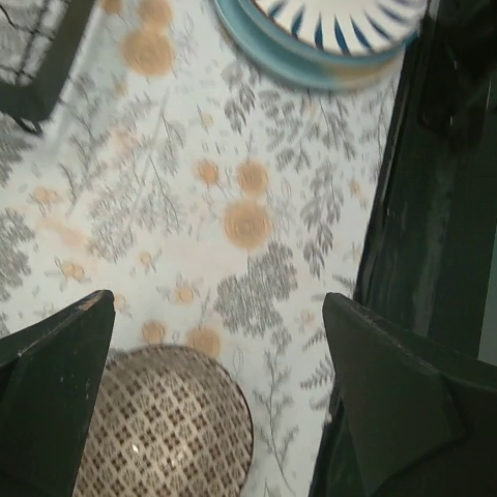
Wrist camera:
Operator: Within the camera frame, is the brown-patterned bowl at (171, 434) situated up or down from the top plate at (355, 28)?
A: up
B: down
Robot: B
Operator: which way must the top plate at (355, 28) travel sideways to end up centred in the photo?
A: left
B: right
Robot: A
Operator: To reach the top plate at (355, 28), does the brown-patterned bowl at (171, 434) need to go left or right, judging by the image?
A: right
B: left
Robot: A
